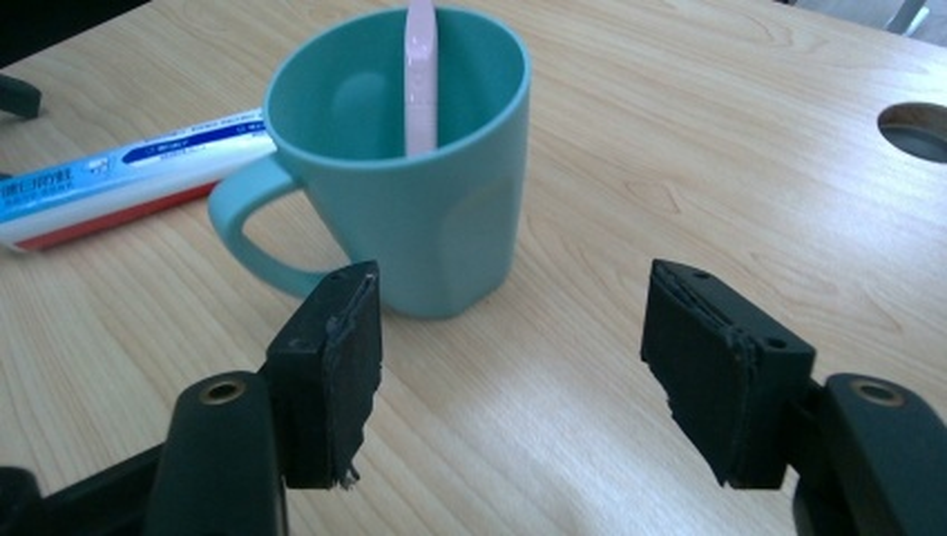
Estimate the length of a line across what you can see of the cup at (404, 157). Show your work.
True size ≈ 8.2 cm
Endpoints: (273, 139), (523, 175)
Size in the image = √((523 - 273)² + (175 - 139)²) = 253 px
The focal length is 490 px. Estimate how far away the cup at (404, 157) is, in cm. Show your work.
Distance = focal length · true size / size in the image = 490 · 8.2 / 253 = 15.9 cm
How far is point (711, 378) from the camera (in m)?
0.08
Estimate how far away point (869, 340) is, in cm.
19.5
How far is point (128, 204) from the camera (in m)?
0.26
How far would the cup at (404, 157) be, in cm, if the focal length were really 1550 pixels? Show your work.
Distance = focal length · true size / size in the image = 1550 · 8.2 / 253 = 50.2 cm
